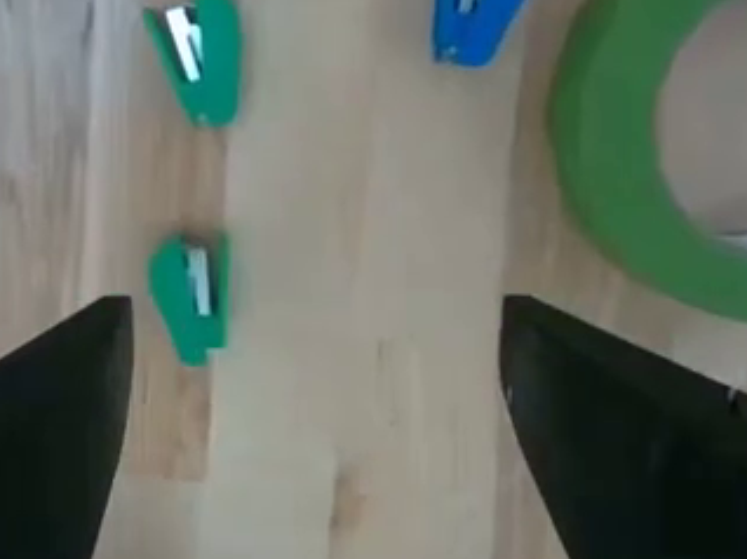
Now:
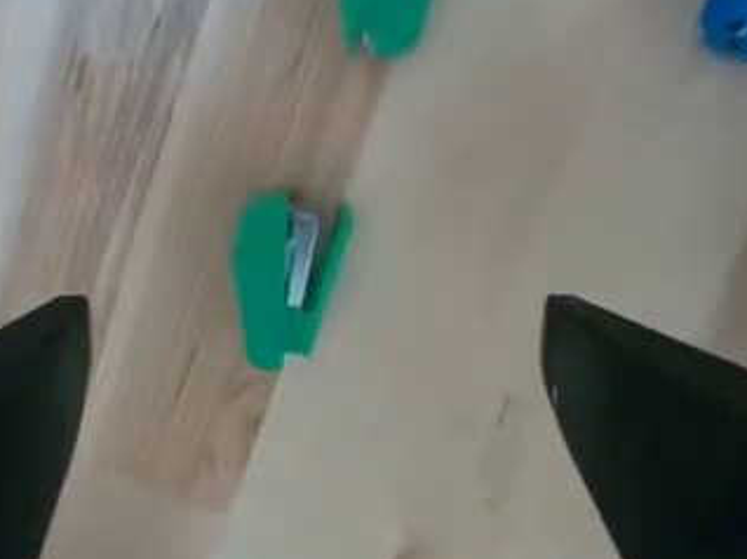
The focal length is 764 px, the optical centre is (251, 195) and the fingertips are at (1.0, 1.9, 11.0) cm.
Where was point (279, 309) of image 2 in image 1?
[194, 319]
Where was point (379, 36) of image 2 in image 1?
[211, 113]
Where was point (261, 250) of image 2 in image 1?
[170, 280]
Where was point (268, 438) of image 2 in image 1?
[218, 416]
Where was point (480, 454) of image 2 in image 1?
[375, 389]
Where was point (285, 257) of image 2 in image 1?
[188, 281]
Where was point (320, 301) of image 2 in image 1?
[223, 306]
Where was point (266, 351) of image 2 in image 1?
[193, 352]
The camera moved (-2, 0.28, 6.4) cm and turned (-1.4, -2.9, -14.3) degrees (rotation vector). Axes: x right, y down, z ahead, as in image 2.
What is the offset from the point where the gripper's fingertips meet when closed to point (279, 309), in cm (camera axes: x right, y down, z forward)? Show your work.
Match in image 1: (194, 319)
Lens distortion: small
With the camera's turn undone = (194, 319) rotated by (1.4, 2.9, 14.3) degrees = (206, 287)
Disparity in x = 206 − 279 = -73 px
Pixels from centre = 206 − 251 = -45 px
Depth = (focal length × move right − pixels from centre × move ahead) / disparity = (764 × (-2) − (-45) × 6.4) / (-73) = (-1528 − (-288)) / (-73) = -1240 / (-73) = 17.0 cm
Right of the camera = (x − centre x) × depth / focal length = (279 − 251) × 17.0 / 764 = 0.6 cm
Down from the camera = (y − centre y) × depth / focal length = (309 − 195) × 17.0 / 764 = 2.5 cm
Offset = (right, down, depth) − fingertips = (0.6, 2.5, 17.0) − (1.0, 1.9, 11.0) = (-0.4, 0.6, 6.0) cm
Between the fingers? no
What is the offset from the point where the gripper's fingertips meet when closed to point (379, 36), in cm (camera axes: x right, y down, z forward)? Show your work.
Match in image 1: (211, 113)
Lens distortion: small
With the camera's turn undone = (211, 113) rotated by (1.4, 2.9, 14.3) degrees = (273, 92)
Disparity in x = 273 − 379 = -106 px
Pixels from centre = 273 − 251 = 22 px
Depth = (focal length × move right − pixels from centre × move ahead) / disparity = (764 × (-2) − 22 × 6.4) / (-106) = (-1528 − 140.8) / (-106) = -1668.8 / (-106) = 15.7 cm
Right of the camera = (x − centre x) × depth / focal length = (379 − 251) × 15.7 / 764 = 2.6 cm
Down from the camera = (y − centre y) × depth / focal length = (36 − 195) × 15.7 / 764 = -3.3 cm
Offset = (right, down, depth) − fingertips = (2.6, -3.3, 15.7) − (1.0, 1.9, 11.0) = (1.6, -5.2, 4.7) cm
Between the fingers? no
